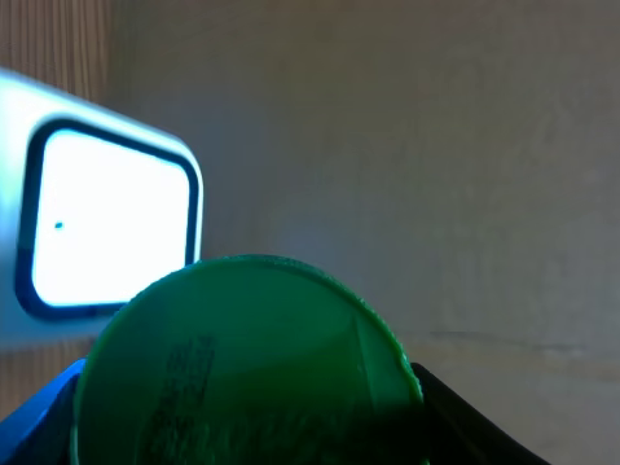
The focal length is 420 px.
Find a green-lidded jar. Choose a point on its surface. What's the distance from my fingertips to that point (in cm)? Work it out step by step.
Where the fingertips would meet: pixel (259, 385), depth ≈ 9.5 cm
Green-lidded jar: pixel (247, 371), depth ≈ 7.7 cm
Forward = object depth - fingertip depth = 7.7 - 9.5 = -1.8 cm
Right of the fingertips ≈ -0.2 cm
Down from the fingertips ≈ -0.9 cm
Distance = √(forward² + right² + down²) = √((-1.8)² + (-0.2)² + (-0.9)²) = 2.0 cm
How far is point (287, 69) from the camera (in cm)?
26.0
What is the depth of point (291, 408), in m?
0.08
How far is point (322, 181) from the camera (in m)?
0.25
